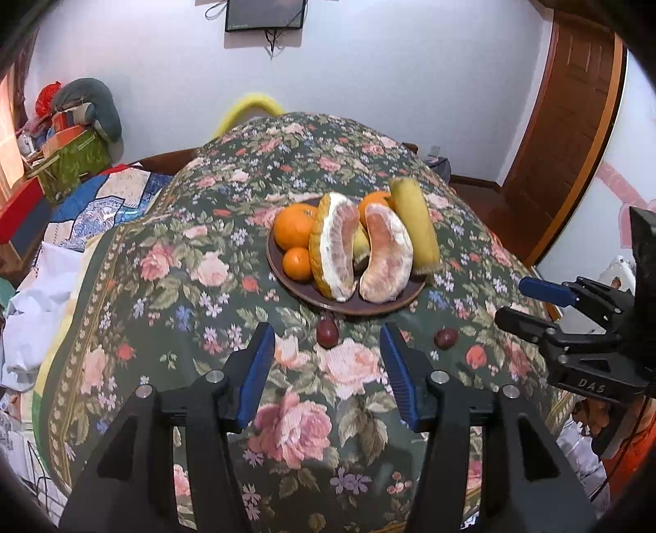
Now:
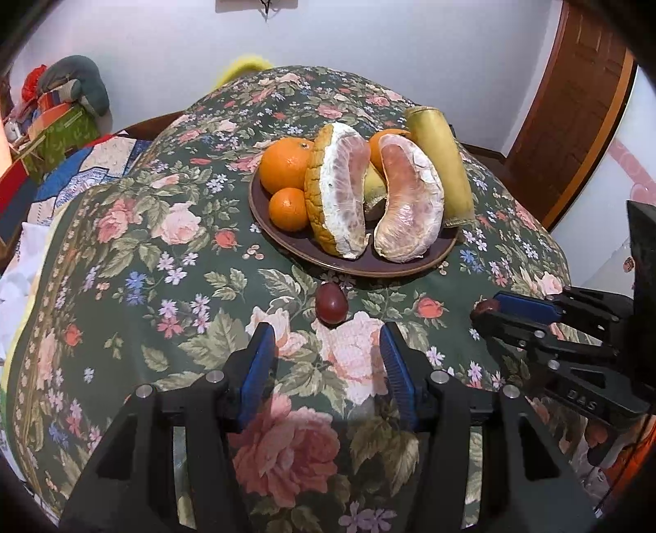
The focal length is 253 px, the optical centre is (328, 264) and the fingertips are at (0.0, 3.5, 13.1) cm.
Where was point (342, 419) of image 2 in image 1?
[333, 409]
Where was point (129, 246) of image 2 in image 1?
[174, 285]
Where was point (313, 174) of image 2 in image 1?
[315, 239]
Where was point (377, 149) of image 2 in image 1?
[364, 215]
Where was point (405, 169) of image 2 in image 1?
[383, 233]
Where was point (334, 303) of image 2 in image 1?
[329, 332]
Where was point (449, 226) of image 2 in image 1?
[419, 274]
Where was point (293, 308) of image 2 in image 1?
[301, 335]
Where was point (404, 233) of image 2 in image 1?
[381, 282]
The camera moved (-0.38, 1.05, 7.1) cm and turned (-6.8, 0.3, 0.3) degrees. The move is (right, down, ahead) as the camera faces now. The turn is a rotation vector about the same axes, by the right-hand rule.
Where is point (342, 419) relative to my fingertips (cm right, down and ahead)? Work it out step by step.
In image 1: (333, 409)
Lens distortion: too large to triangulate
Depth ≈ 11.3 cm
Right of the camera ≈ 0.7 cm
Down from the camera ≈ 8.0 cm
From the fingertips = (right, down, depth) − fingertips = (0.7, 8.0, 11.3) − (0.0, 3.5, 13.1) = (0.7, 4.5, -1.8) cm
Would closing now pinch that exact spot? no
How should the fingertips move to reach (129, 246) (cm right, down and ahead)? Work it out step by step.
In image 1: (174, 285)
Lens distortion: too large to triangulate
Depth ≈ 15.0 cm
Right of the camera ≈ -15.4 cm
Down from the camera ≈ -1.4 cm
From the fingertips = (right, down, depth) − fingertips = (-15.4, -1.4, 15.0) − (0.0, 3.5, 13.1) = (-15.4, -4.9, 1.9) cm
Would closing now pinch that exact spot? no
